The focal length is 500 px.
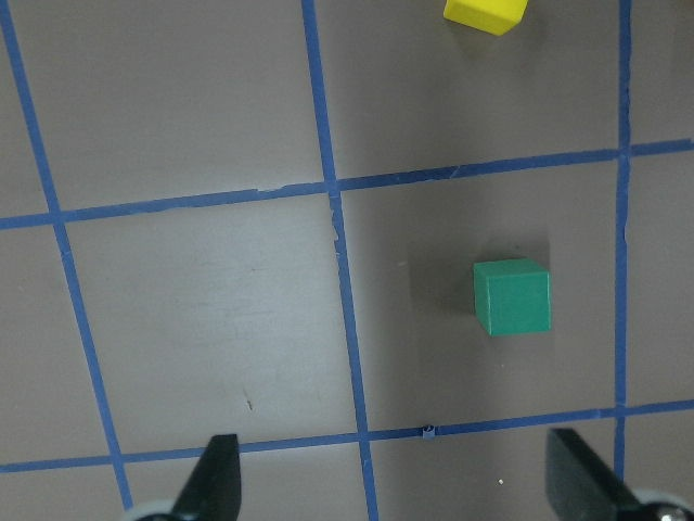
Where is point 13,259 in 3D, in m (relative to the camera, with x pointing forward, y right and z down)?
(0.442, -0.299, 0.000)

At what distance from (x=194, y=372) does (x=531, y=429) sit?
32.1cm

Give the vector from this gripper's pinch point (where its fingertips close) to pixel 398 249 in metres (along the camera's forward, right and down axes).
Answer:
(0.274, 0.029, -0.068)

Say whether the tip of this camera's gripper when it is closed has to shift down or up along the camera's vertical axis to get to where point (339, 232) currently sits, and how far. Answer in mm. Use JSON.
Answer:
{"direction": "up", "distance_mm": 82}

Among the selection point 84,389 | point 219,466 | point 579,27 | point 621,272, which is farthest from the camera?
point 84,389

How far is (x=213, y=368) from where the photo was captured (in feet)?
1.522

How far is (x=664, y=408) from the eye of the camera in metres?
0.466

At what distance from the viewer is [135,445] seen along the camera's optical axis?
484 mm

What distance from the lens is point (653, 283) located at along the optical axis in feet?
1.438

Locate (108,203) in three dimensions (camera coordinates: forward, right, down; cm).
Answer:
(42.9, -20.8, -4.8)

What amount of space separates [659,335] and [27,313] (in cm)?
57.1

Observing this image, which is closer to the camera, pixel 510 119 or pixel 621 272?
pixel 510 119

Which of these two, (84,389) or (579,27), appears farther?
(84,389)

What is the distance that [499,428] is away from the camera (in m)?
0.474

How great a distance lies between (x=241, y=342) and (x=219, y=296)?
4.7cm

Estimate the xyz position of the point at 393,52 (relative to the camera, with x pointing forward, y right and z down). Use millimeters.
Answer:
(397, 33, -164)

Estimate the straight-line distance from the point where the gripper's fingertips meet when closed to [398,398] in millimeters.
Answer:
318

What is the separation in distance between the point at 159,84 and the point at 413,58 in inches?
8.08

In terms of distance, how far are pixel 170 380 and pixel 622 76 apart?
469 millimetres

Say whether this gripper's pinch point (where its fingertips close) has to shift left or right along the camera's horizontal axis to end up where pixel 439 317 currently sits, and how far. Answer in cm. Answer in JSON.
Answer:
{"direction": "right", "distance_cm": 6.7}

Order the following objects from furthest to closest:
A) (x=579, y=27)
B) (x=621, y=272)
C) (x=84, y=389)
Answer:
(x=84, y=389) → (x=621, y=272) → (x=579, y=27)

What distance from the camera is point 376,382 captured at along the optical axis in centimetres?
46.5

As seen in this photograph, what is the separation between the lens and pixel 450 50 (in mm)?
396

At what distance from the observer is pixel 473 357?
457 millimetres

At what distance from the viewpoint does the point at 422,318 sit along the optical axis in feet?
1.474

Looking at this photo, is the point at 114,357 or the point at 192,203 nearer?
the point at 192,203

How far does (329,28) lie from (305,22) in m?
0.019
